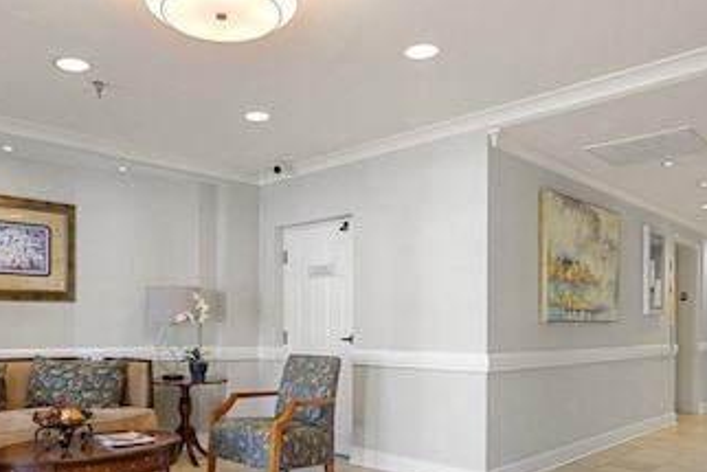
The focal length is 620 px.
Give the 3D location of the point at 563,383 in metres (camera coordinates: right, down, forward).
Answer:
(1.74, 1.24, 5.09)

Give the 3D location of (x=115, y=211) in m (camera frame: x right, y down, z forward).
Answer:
(-2.15, -0.20, 5.53)

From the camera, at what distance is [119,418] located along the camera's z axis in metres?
4.31

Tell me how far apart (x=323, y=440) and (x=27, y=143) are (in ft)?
10.2

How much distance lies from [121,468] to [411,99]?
2.81 m

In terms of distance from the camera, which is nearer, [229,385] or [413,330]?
[413,330]

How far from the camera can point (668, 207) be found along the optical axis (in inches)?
273

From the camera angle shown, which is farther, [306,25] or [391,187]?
[391,187]

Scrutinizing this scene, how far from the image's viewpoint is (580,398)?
5.31m

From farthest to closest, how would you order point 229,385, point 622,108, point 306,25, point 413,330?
point 229,385 → point 413,330 → point 622,108 → point 306,25

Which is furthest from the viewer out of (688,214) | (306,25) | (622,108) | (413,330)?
(688,214)

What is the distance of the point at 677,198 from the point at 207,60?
5.10 metres

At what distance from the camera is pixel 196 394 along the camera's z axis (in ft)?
18.4

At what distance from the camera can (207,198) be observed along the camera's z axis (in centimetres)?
599

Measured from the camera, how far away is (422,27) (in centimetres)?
311

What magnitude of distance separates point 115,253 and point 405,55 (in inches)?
132

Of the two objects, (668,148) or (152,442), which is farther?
(668,148)

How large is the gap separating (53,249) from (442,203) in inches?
127

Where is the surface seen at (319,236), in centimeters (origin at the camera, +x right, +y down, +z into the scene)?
(-32, 3, 558)

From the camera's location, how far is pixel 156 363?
552 centimetres

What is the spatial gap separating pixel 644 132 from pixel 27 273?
189 inches

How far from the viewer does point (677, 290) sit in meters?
8.29

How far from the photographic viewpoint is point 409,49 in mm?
3347
